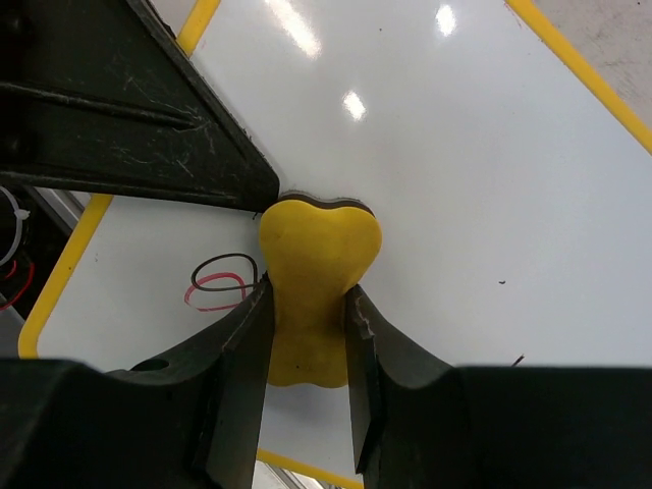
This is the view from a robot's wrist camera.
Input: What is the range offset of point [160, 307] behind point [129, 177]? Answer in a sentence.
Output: The difference in camera distance, point [160, 307] minus point [129, 177], is 1.1 in.
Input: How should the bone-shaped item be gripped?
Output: Grip it by its narrow middle, between the two wider ends.
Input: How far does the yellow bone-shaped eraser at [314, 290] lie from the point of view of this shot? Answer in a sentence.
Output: The distance between the lens and the yellow bone-shaped eraser at [314, 290] is 5.3 in.
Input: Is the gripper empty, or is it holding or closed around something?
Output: The gripper's fingers are closed around the yellow object.
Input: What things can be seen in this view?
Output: Yellow bone-shaped object, white board with yellow edging, black gripper fingers, black bracket, red and black loops
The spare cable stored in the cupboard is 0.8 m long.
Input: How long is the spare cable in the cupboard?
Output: The spare cable is 0.8 m long.
